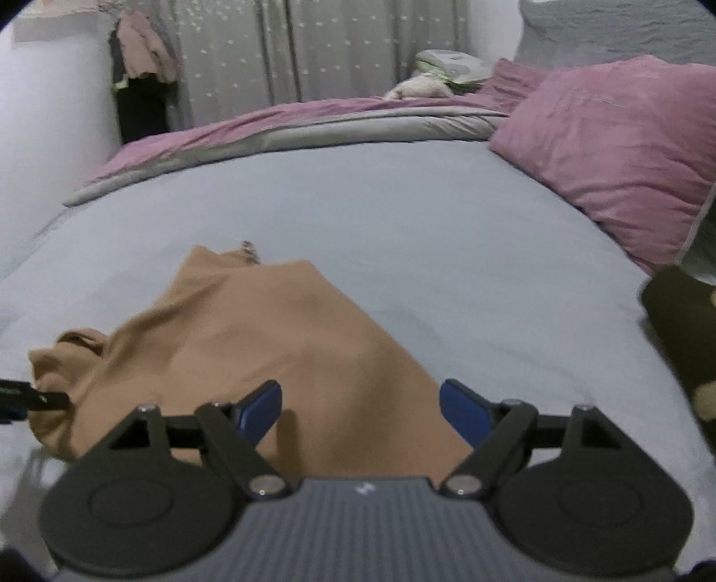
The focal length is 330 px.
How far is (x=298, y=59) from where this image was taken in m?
1.827

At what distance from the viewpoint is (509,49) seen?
54.68 inches

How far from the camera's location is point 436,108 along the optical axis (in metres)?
0.875

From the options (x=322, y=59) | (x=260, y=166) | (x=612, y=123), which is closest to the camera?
(x=612, y=123)

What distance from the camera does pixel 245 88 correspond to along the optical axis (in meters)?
1.912

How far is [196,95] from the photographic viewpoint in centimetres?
190.5

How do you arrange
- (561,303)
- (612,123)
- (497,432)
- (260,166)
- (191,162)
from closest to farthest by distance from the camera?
(497,432)
(561,303)
(612,123)
(260,166)
(191,162)

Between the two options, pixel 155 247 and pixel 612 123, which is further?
pixel 155 247

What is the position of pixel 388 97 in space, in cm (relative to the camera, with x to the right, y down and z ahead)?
(9.1, -76.7, 105.0)

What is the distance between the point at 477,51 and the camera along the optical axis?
1745 mm

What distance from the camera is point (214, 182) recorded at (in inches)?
30.33

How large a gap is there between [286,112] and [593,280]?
102.3 centimetres

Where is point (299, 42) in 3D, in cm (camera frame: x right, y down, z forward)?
(-45.2, -183.2, 174.0)

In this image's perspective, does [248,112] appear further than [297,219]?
Yes

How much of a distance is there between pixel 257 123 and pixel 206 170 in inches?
9.16

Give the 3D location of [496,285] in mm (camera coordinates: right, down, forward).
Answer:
(153, -23, 363)

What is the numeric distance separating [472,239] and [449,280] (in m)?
0.103

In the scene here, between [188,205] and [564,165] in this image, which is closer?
[564,165]

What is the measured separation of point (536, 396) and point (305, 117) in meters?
1.004

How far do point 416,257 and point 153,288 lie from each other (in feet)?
1.249

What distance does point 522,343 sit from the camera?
0.962ft

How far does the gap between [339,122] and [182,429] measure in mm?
992

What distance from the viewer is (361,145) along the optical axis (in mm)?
880
